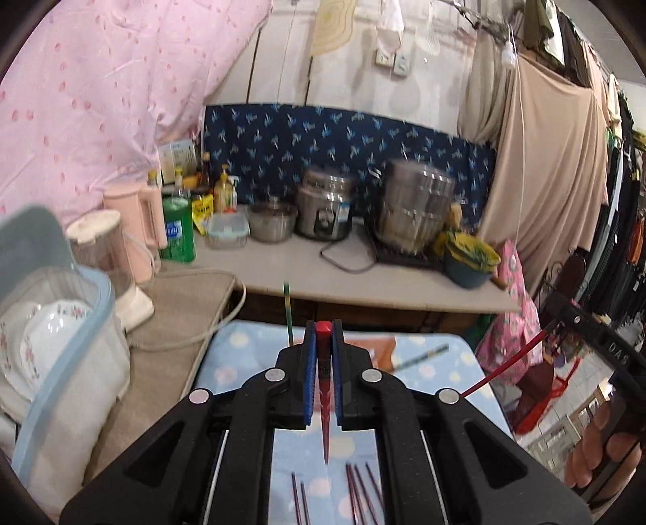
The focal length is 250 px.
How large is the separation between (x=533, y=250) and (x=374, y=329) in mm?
1093

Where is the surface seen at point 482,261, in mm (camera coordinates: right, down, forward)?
(555, 0, 743)

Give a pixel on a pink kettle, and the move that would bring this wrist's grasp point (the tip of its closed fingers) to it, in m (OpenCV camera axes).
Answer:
(137, 230), offset (-0.452, -0.111, 0.347)

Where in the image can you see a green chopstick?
(288, 311)

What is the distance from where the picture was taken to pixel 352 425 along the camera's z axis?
6.5 centimetres

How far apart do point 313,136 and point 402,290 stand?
29.87 inches

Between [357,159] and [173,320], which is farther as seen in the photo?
[357,159]

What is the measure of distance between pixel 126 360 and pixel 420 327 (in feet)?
3.219

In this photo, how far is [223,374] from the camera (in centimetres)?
44.6

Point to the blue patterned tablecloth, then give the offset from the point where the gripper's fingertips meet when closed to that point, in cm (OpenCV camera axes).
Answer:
[238,364], offset (-18.3, 18.5, 35.0)

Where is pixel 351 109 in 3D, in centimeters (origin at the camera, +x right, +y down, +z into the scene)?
(13.7, -74.2, 104.4)

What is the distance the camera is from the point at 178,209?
60.1cm

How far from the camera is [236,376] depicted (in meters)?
0.451

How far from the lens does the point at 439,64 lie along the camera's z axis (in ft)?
2.928

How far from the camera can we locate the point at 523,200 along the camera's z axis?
3.160 feet

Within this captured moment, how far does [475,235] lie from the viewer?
3.639 ft

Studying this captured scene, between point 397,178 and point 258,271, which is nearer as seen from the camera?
point 258,271

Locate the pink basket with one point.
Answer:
[382,351]

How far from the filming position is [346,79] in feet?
3.167

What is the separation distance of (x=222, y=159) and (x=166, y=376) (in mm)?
1038

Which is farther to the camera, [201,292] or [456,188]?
[456,188]

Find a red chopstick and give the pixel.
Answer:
[325, 424]
